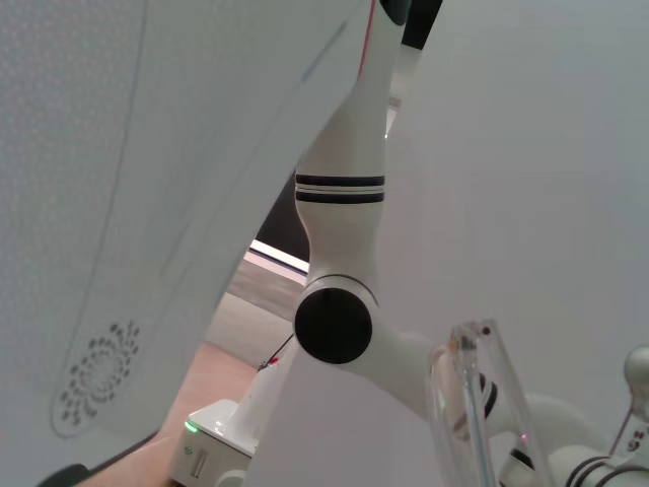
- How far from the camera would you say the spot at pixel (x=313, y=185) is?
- The depth of the spot at pixel (x=313, y=185) is 1.5 ft.
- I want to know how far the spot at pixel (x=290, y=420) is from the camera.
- Seen from the camera, the spot at pixel (x=290, y=420) lies at a depth of 2.9 ft.
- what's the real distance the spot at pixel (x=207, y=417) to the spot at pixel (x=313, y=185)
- The Euclidean distance from the spot at pixel (x=207, y=417) to the spot at pixel (x=313, y=185) measures 6.7 ft.
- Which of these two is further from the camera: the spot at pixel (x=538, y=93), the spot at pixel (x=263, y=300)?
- Of the pair the spot at pixel (x=538, y=93) and the spot at pixel (x=263, y=300), the one farther out is the spot at pixel (x=263, y=300).
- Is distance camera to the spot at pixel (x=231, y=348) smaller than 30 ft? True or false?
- True.
